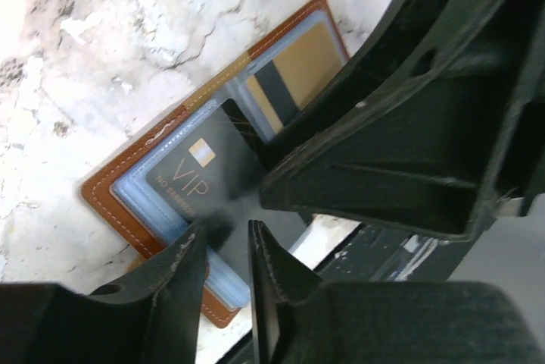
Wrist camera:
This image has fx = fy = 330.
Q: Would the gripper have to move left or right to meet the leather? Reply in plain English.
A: Pretty sure it's left.
